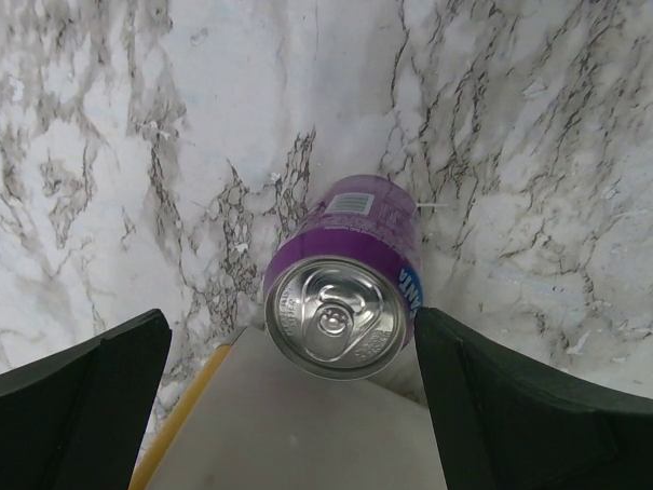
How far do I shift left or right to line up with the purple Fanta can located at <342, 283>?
Right: 1.8 centimetres.
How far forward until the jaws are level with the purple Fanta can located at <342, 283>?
1.1 centimetres.
